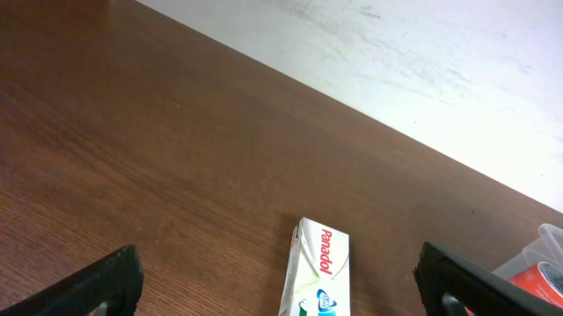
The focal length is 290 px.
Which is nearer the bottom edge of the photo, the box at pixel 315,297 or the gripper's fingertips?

the box at pixel 315,297

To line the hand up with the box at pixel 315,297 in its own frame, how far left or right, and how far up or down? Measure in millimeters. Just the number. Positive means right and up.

[26, -123]

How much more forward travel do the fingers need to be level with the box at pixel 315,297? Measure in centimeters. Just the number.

8.1

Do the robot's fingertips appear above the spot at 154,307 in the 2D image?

yes

